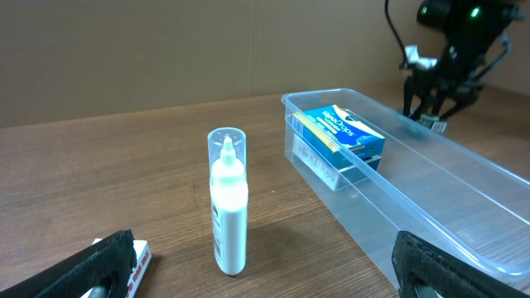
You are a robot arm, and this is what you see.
[request] Is the small white bottle too wide to be grasped by fingers that can open only to 3 inches?
A. Yes B. No
[reply] B
[request] The small white bottle doesn't move. Which way, right or left, does the container at (439,194) need to travel in the image to reach it?
A. right B. left
[reply] B
[request] with the small white bottle as reference, is the container at (439,194) up or down in the image
A. down B. up
[reply] A
[request] With respect to the camera, is the small white bottle moved farther or closer when it's brought to the container at (439,194)?
A. closer B. farther
[reply] B
